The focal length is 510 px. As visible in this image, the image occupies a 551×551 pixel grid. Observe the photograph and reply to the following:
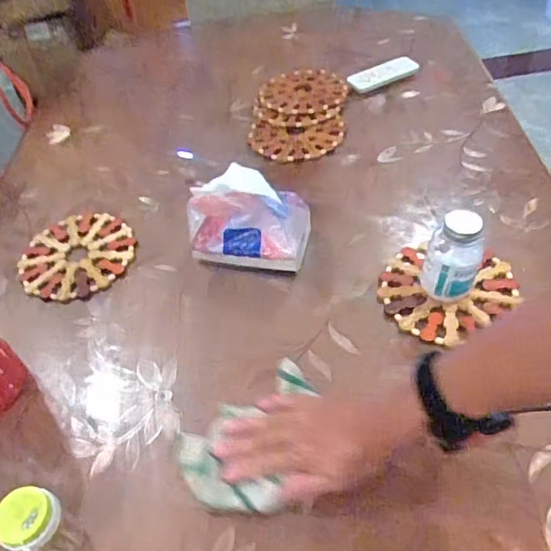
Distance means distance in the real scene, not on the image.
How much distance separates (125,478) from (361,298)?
13.05 inches

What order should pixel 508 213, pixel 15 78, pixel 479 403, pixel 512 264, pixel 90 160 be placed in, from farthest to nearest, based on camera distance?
pixel 15 78, pixel 90 160, pixel 508 213, pixel 512 264, pixel 479 403

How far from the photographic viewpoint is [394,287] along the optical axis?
0.627 m

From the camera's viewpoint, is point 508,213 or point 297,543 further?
point 508,213

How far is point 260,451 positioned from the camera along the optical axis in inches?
19.51

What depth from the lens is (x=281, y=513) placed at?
467mm

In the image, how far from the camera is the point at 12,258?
0.742 m

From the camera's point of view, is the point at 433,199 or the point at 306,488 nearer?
the point at 306,488

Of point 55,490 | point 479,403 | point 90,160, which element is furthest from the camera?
point 90,160

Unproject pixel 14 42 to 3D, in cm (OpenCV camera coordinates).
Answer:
(-102.0, -91.0, 200.5)

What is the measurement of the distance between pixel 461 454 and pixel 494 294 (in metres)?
0.206

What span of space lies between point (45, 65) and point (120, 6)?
0.384m

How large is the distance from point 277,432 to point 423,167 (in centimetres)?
50.0

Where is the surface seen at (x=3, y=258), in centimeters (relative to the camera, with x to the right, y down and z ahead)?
(-39.5, -2.5, 74.4)

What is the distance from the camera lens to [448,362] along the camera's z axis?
42.4 cm

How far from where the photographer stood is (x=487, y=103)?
2.945 feet

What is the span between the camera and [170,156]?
860 mm

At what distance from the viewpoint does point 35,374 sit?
59.9 centimetres

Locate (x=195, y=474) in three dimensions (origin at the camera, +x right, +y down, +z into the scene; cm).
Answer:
(-7.8, 19.3, 49.7)

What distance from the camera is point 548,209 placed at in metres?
0.691

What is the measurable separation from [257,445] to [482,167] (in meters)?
0.550

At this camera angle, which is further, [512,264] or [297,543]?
[512,264]

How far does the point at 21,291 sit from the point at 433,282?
536mm
